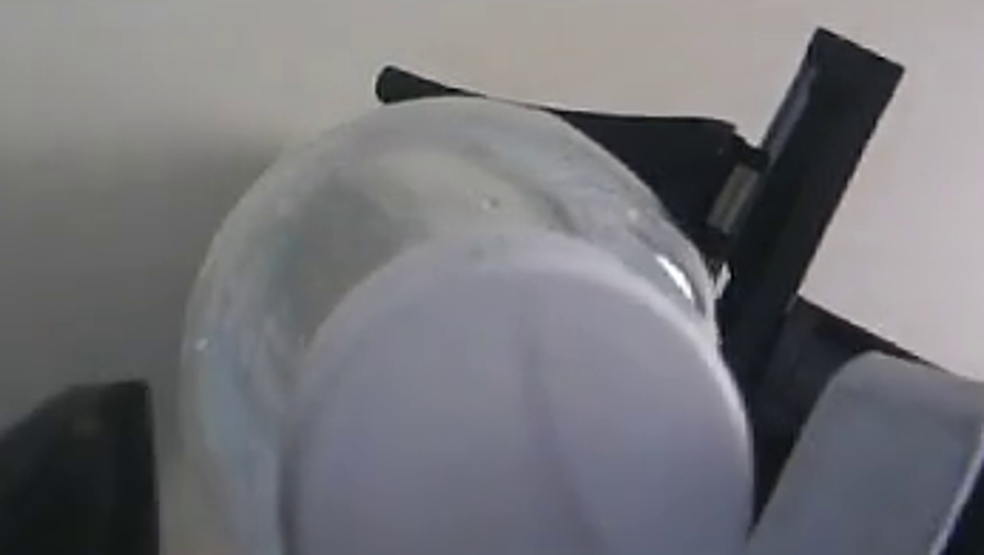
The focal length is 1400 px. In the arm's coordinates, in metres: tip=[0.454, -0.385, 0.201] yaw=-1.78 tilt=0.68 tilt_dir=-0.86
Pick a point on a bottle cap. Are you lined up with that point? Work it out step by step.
Bottle cap: pixel (516, 485)
Going straight down, the gripper lands at: (590, 495)
Gap right in the picture ≈ -0.006 m
Gap up in the picture ≈ 0.001 m
Picture right, in the arm's axes = (cos(yaw), sin(yaw)) = (cos(-1.78), sin(-1.78)) = (-0.208, -0.978)
Picture up, in the arm's axes = (-sin(yaw), cos(yaw)) = (0.978, -0.208)
Move = gap right × picture right + gap up × picture up = -0.006 × (-0.208, -0.978) + 0.001 × (0.978, -0.208) = (0.002, 0.006) m
New position = tip + move = (0.454, -0.385) + (0.002, 0.006) = (0.456, -0.379) m
Distance to move = √(0.002² + 0.006²) = 0.006 m
Lined up (within 0.02 m)? 0.006 < 0.02, so yes
